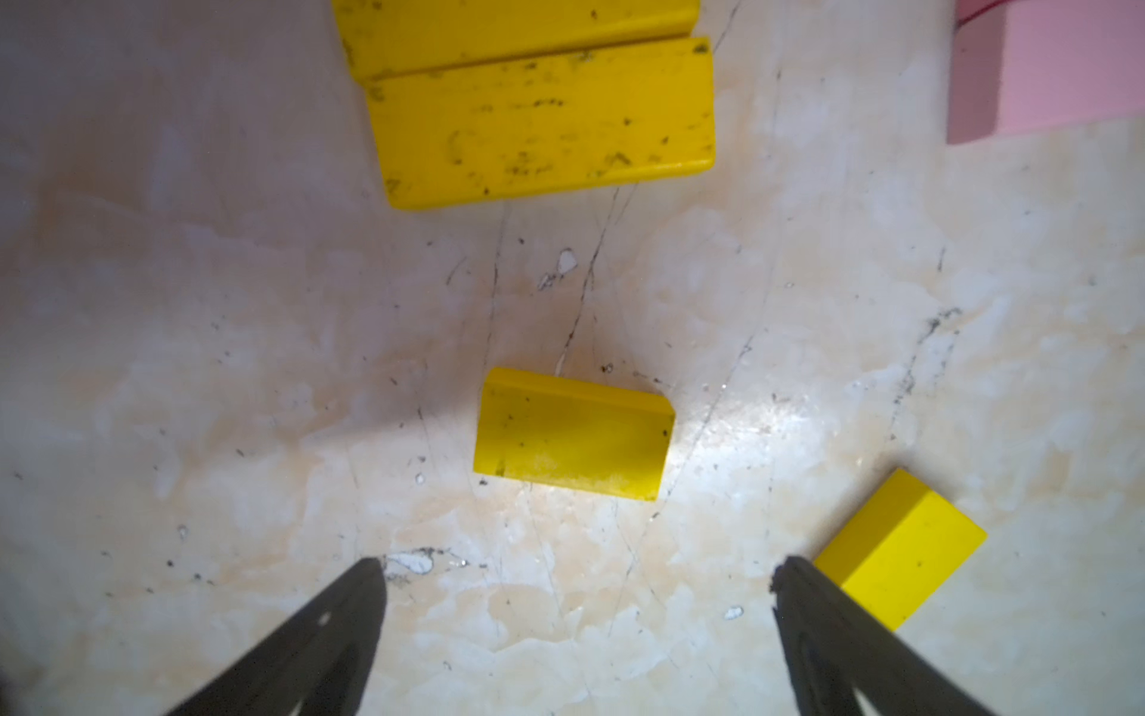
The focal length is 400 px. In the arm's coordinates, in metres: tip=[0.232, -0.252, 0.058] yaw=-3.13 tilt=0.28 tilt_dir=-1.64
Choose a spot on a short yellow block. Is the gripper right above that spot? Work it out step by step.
Short yellow block: pixel (573, 434)
Going straight down, the gripper lands at: (576, 499)
Gap right in the picture ≈ -0.001 m
Gap up in the picture ≈ 0.021 m
Picture right, in the arm's axes = (cos(yaw), sin(yaw)) = (cos(-3.13), sin(-3.13)) = (-1.000, -0.012)
Picture up, in the arm's axes = (-sin(yaw), cos(yaw)) = (0.012, -1.000)
Move = gap right × picture right + gap up × picture up = -0.001 × (-1.000, -0.012) + 0.021 × (0.012, -1.000) = (0.001, -0.021) m
New position = tip + move = (0.232, -0.252) + (0.001, -0.021) = (0.233, -0.273) m
Distance to move = √(0.001² + (-0.021)²) = 0.021 m
Lined up (within 0.02 m)? 0.021 ≥ 0.02, so no
